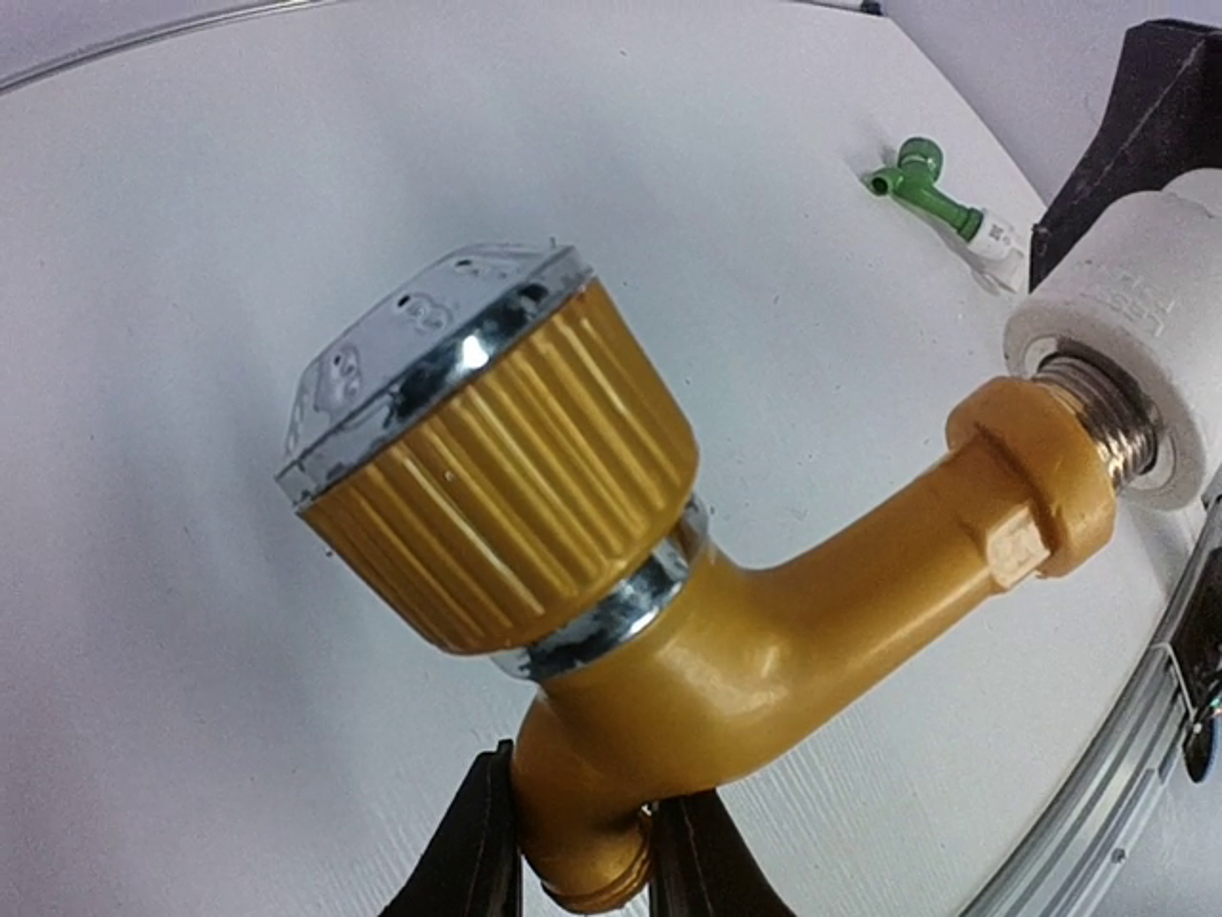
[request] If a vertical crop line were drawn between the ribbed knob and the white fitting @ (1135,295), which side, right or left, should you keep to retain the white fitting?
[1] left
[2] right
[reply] [2] right
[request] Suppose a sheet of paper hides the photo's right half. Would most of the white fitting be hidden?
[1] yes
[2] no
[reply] [1] yes
